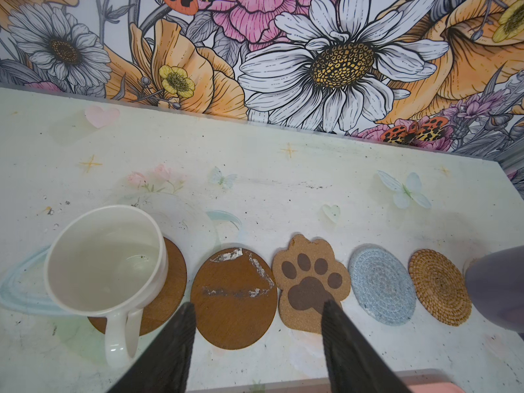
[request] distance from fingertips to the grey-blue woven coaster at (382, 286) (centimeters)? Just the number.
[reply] 31
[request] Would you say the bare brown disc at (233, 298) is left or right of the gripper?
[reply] left
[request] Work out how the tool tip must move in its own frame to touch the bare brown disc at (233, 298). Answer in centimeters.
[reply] 3 to the left / 15 down / 12 forward
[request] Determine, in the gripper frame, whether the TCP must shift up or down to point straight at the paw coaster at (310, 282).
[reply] down
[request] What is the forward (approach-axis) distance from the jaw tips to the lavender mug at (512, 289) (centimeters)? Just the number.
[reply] 11
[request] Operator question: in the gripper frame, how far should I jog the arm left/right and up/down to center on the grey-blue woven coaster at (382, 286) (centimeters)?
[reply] 18 to the right / 18 down
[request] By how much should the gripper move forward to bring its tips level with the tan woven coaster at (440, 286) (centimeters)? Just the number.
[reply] 19
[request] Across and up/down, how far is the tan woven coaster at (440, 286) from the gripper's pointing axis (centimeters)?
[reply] 29 to the right / 20 down
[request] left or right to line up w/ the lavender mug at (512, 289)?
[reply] right
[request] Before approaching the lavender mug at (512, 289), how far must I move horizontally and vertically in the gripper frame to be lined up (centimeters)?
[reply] 27 to the right / 11 down
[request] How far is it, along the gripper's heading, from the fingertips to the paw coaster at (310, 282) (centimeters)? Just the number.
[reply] 16
